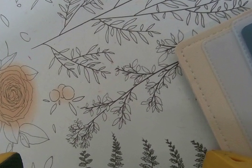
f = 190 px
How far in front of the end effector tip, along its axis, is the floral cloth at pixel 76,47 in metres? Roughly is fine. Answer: About 0.05 metres
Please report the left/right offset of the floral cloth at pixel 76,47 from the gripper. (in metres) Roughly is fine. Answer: 0.02 metres to the left
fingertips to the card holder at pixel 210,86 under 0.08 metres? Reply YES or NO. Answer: YES
